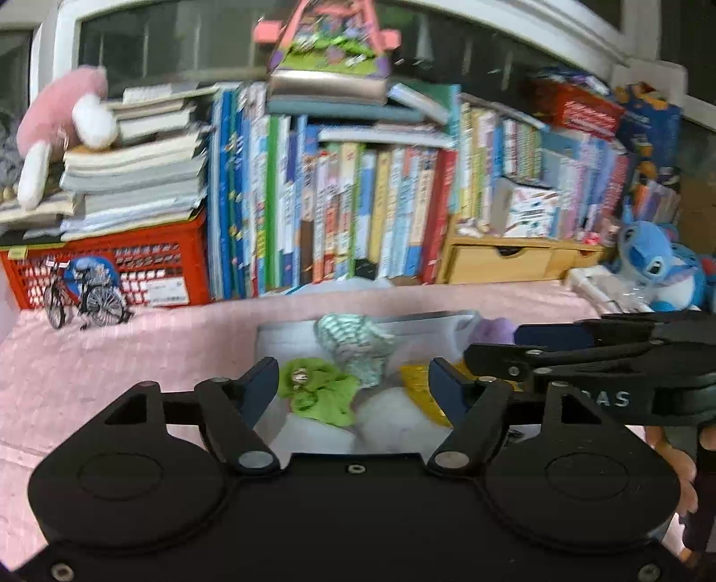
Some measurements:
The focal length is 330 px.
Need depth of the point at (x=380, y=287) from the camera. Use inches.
It's 21.4 in away.

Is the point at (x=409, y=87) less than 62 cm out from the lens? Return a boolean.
true

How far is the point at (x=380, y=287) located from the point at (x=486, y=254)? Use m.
Straight line: 0.193 m.

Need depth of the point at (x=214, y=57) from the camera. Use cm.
Somewhere near 52.0 cm.

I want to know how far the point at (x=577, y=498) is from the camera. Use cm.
Close to 4.0 cm.

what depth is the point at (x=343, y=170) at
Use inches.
The point at (x=343, y=170) sits about 17.9 in away.

